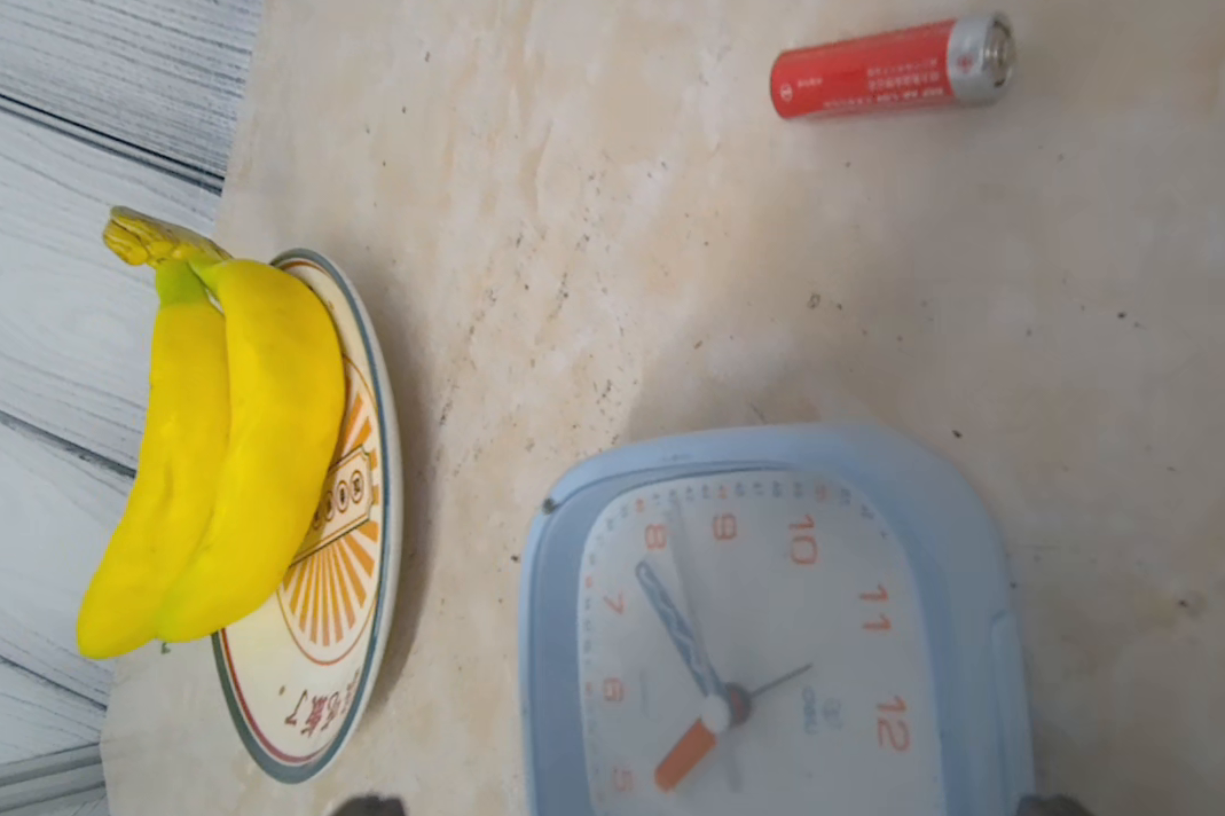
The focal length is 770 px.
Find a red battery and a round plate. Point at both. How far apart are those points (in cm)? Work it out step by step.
Red battery: pixel (944, 63), depth ~ 13.0 cm
Round plate: pixel (303, 650), depth ~ 30.3 cm
Offset in the image plane ~ 24.5 cm
Depth offset = 30.3 - 13.0 = 17.3 cm
Distance = sqrt(offset in the image plane**2 + depth offset**2) = sqrt(24.5**2 + 17.3**2) = 30.0 cm
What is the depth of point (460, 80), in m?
0.257
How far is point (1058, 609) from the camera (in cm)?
12.5
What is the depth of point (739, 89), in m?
0.175
